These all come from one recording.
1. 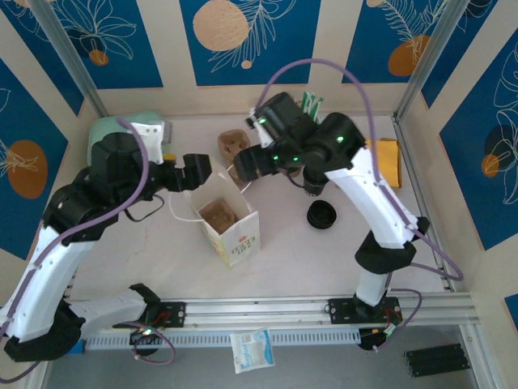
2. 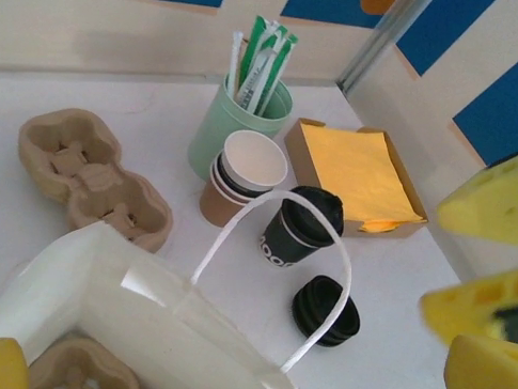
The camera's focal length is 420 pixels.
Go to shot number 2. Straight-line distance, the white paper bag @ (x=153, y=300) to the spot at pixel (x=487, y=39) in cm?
They're about 76.8 centimetres apart.
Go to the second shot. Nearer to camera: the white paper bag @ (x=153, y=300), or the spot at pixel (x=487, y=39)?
Closer: the white paper bag @ (x=153, y=300)
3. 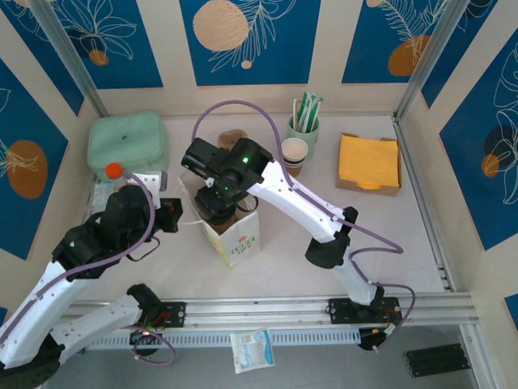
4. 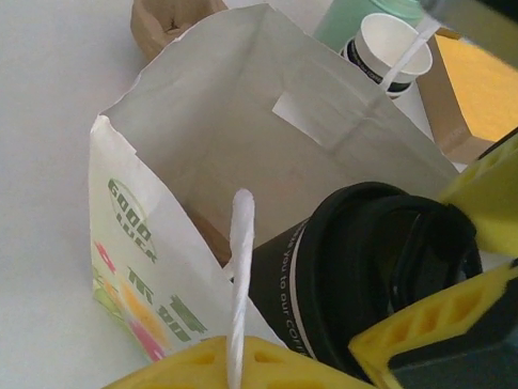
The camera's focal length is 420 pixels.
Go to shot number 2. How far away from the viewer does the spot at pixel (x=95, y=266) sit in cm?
Estimated at 29.6 centimetres.
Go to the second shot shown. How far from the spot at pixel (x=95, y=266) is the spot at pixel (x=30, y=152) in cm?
Best guess: 23.6 centimetres.
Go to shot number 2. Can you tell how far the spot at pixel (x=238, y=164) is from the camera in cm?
Its depth is about 51.3 centimetres.
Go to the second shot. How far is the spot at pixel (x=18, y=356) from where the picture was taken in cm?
About 8.9 centimetres from the camera.
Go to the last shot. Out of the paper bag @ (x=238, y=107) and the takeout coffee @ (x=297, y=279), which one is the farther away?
The paper bag, I'd say.
